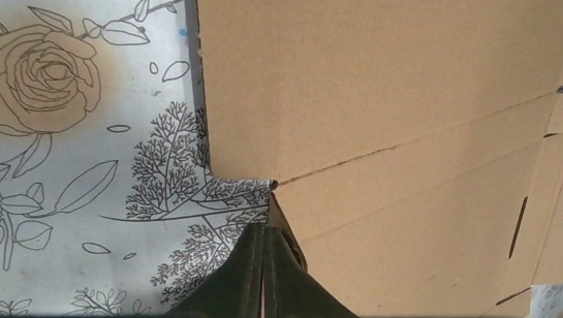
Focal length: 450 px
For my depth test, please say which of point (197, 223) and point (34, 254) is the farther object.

Point (197, 223)

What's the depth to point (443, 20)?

17.9 cm

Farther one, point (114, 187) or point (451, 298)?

Point (451, 298)

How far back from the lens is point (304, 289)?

8.9 cm

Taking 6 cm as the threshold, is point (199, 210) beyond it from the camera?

Yes

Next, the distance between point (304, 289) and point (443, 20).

13.5 cm

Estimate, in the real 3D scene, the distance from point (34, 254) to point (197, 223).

4.9 cm

